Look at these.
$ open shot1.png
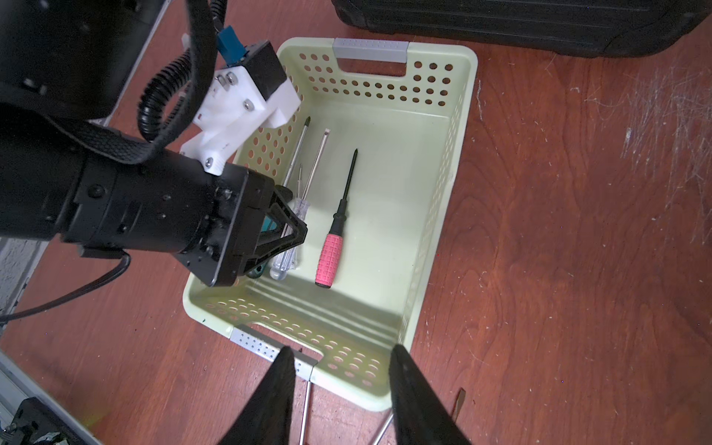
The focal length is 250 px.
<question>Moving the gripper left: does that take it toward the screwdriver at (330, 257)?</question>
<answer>yes</answer>
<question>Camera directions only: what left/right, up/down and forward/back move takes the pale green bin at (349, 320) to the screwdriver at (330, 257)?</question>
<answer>left by 0.022 m, then up by 0.064 m, then forward by 0.002 m</answer>
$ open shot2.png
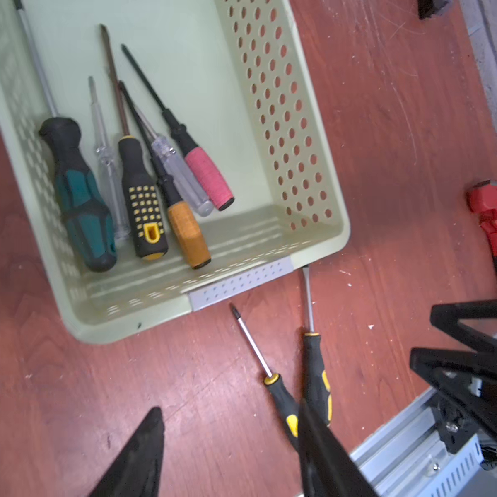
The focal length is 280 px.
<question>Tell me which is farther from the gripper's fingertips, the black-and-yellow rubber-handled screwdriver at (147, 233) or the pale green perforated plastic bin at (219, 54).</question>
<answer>the pale green perforated plastic bin</answer>
